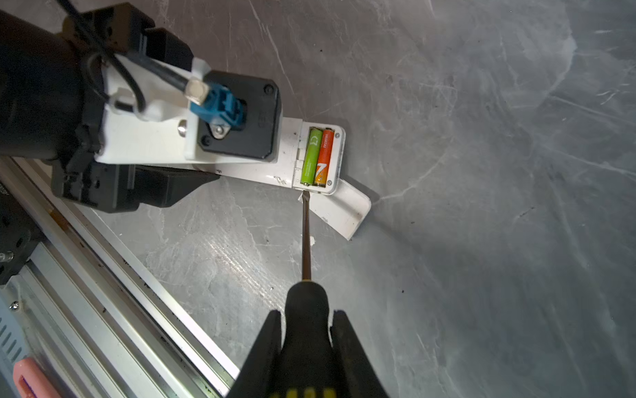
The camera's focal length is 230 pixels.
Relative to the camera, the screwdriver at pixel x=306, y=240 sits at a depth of 14 centimeters.
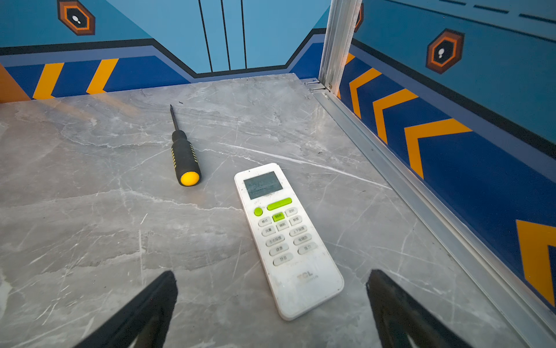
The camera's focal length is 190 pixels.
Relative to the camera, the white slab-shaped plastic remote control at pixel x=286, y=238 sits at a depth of 18 centimeters.
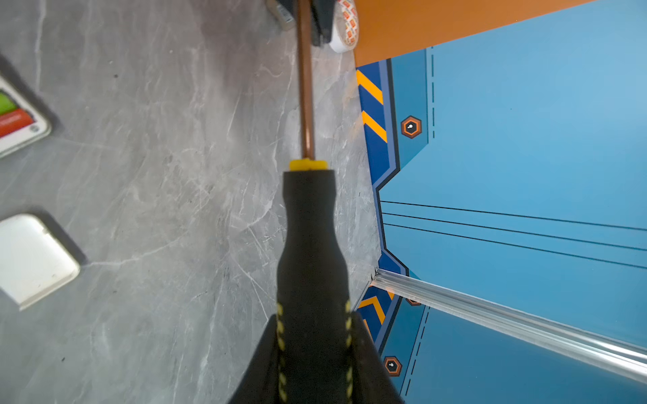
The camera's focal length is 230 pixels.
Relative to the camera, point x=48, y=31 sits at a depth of 16 centimeters.
